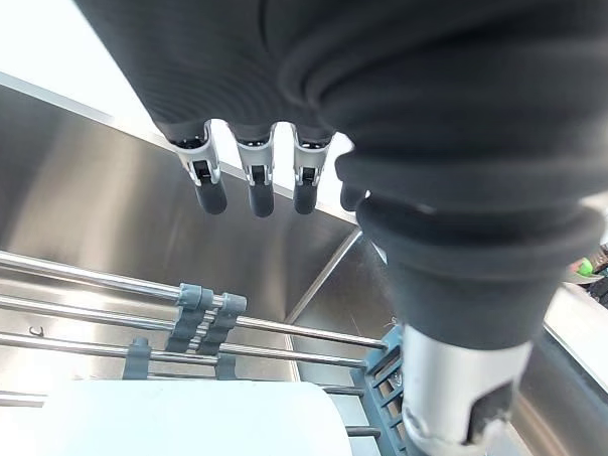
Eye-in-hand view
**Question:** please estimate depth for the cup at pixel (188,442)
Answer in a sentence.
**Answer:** The cup at pixel (188,442) lies at roughly 5.0 inches from the camera.

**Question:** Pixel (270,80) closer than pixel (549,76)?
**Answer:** no

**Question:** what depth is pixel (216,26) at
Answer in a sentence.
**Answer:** The photo places pixel (216,26) at a depth of 2.4 inches.

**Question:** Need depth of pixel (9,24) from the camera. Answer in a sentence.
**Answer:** The depth of pixel (9,24) is 14.5 inches.

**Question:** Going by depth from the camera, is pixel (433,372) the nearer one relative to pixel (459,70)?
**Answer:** no

